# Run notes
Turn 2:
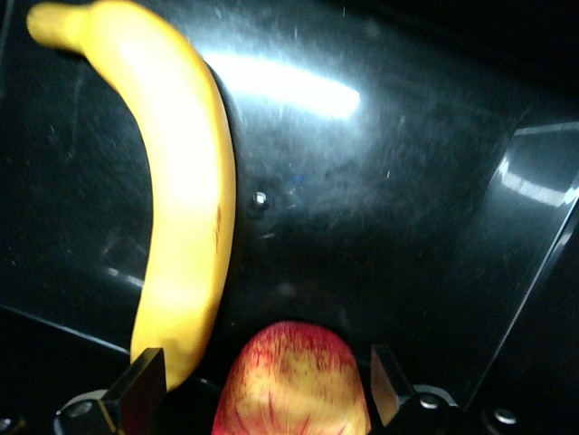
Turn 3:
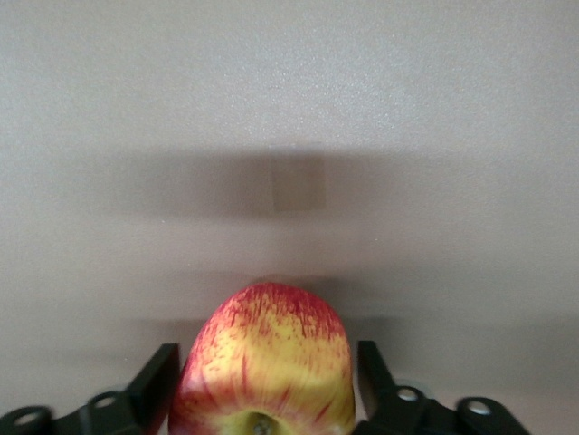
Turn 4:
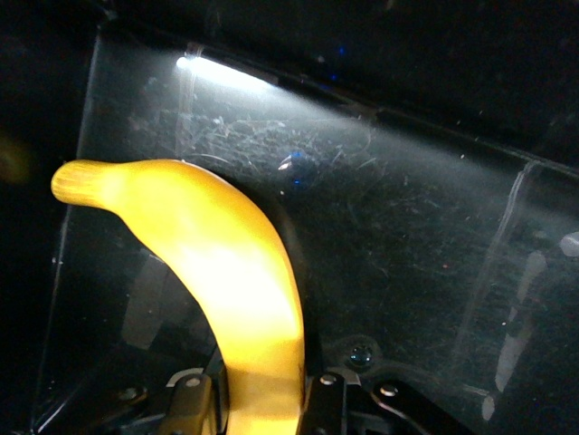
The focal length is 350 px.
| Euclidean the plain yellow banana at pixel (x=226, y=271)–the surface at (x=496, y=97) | 4.2 inches |
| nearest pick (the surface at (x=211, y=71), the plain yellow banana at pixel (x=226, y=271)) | the plain yellow banana at pixel (x=226, y=271) |
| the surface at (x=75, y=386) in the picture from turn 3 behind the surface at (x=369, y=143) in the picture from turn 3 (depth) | 1.2 inches |
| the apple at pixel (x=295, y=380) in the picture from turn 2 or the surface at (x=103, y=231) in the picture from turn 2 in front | the apple at pixel (x=295, y=380) in the picture from turn 2 |
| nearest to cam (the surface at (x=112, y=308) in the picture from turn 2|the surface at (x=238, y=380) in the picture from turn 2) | the surface at (x=238, y=380) in the picture from turn 2 |
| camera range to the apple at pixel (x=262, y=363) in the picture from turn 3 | 4.3 inches |
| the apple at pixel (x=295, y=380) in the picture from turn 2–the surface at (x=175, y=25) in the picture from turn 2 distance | 6.8 inches |
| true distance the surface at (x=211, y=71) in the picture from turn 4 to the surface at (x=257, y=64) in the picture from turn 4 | 0.7 inches |
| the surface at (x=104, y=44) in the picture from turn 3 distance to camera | 5.5 inches |
